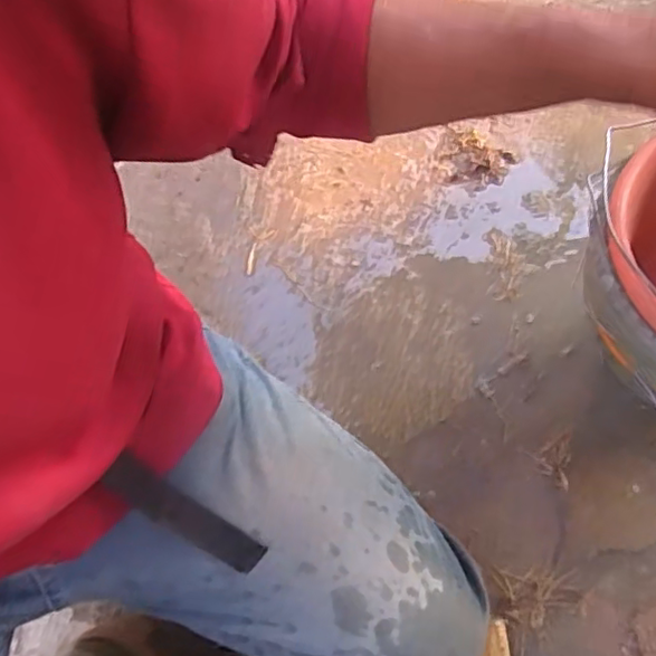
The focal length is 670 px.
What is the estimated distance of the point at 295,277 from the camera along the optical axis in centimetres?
84.0

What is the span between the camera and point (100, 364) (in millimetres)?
350

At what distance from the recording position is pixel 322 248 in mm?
839

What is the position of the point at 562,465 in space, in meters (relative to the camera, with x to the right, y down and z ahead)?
(0.263, 0.152, 0.709)

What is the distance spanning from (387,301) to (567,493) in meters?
0.306

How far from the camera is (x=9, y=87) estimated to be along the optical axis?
207mm

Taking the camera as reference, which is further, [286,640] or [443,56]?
[286,640]

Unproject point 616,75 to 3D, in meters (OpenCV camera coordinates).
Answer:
(0.134, -0.117, 0.285)

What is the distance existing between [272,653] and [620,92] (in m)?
0.455

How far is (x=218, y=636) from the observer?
523 mm

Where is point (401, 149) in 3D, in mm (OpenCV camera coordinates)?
(104, -240, 876)

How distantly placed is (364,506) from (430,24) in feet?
1.146

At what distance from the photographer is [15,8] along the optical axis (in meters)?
0.192

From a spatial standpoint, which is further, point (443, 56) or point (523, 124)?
point (523, 124)

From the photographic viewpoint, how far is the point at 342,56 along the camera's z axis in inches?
13.94

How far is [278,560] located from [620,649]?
1.296 ft

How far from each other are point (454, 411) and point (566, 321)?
171 mm

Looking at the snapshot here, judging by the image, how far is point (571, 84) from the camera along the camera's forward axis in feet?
1.007

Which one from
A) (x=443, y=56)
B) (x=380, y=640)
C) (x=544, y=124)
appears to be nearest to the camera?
(x=443, y=56)

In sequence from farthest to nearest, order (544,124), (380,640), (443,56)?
1. (544,124)
2. (380,640)
3. (443,56)

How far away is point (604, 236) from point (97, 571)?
43.7 cm

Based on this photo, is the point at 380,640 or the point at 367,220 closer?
the point at 380,640

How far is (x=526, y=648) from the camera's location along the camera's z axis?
66.3 centimetres
